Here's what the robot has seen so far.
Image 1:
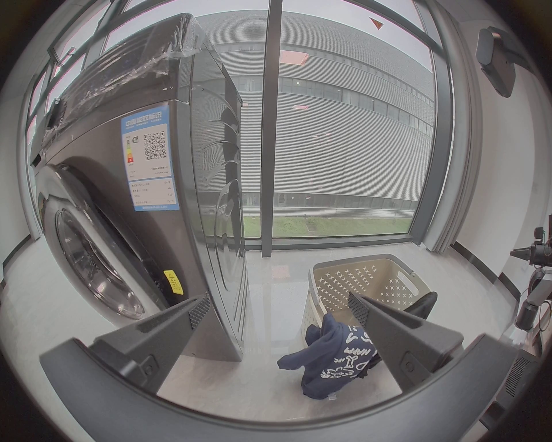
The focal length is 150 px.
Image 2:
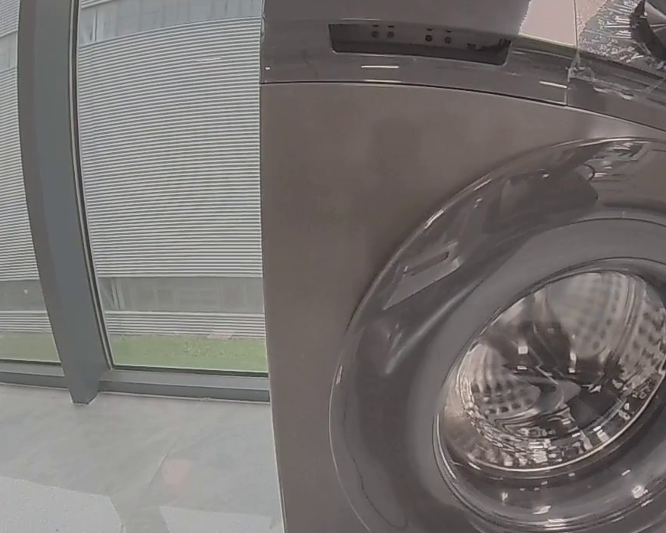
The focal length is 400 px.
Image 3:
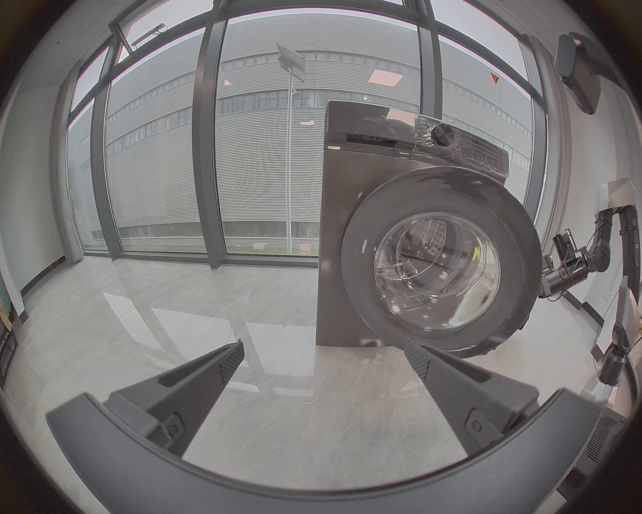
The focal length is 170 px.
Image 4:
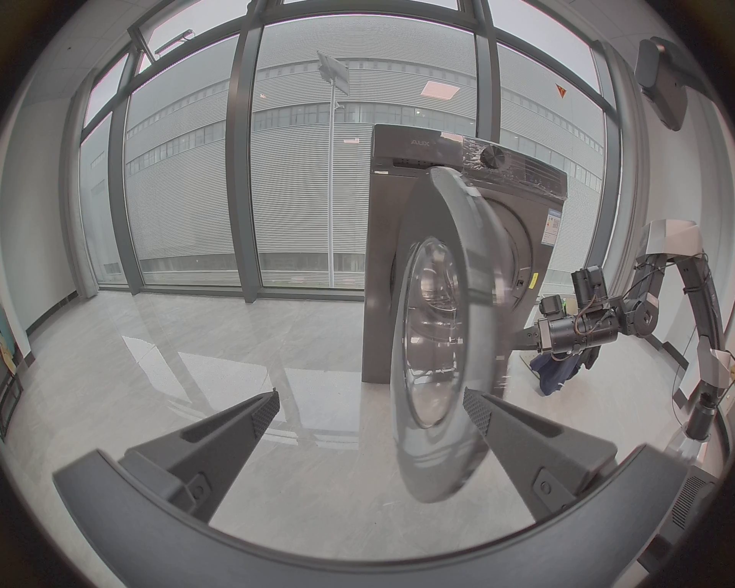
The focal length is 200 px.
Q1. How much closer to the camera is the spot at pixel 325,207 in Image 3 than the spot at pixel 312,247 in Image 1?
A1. 65.5 cm

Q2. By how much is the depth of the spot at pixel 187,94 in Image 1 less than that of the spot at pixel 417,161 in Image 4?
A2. 28.2 cm

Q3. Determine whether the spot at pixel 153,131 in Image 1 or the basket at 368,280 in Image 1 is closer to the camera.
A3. The spot at pixel 153,131 in Image 1

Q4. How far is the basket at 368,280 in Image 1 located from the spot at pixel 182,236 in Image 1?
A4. 65.3 cm

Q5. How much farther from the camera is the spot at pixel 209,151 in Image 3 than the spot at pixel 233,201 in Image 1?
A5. 55.2 cm

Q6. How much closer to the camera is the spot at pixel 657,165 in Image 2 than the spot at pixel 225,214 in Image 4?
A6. 86.4 cm

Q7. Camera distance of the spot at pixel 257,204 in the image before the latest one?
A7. 116.8 cm

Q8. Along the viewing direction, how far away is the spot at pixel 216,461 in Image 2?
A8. 87.3 cm

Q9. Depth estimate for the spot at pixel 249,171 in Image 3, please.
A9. 106.5 cm

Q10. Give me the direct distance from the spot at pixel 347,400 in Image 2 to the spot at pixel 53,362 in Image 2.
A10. 140.7 cm

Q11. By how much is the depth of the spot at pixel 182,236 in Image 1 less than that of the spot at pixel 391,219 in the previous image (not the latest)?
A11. 24.5 cm

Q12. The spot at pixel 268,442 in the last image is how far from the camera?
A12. 49.8 cm

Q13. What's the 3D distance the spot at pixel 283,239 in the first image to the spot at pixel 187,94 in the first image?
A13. 104.3 cm

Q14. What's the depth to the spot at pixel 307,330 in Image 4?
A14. 104.4 cm

